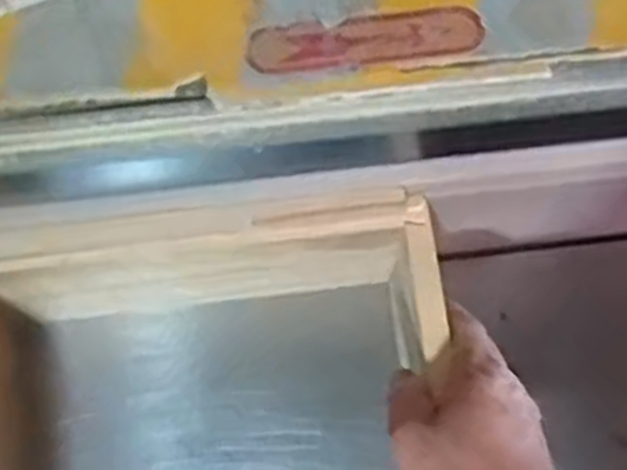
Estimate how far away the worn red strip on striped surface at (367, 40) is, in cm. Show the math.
Edges: (246, 55), (484, 28)
Physical size ≈ 10.0 cm
Size in pixels = sqrt((484 - 246)^2 + (55 - 28)^2) = 240 px
Focal length ≈ 930 px
Depth = focal length * physical size / size in pixels = 930 * 10.0 / 240 = 38.8 cm
